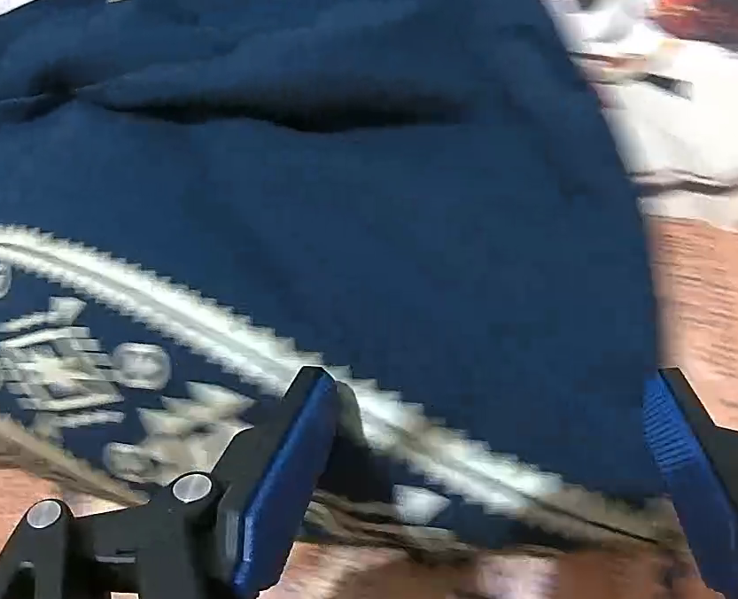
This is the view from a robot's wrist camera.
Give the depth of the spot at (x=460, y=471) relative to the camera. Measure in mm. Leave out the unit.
116
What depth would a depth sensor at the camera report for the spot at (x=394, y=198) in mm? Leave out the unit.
143
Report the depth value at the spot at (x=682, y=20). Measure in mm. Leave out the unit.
251
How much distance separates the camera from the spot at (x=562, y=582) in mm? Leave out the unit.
138
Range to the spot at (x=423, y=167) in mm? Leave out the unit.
147
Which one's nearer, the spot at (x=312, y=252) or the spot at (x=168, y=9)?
spot at (x=312, y=252)
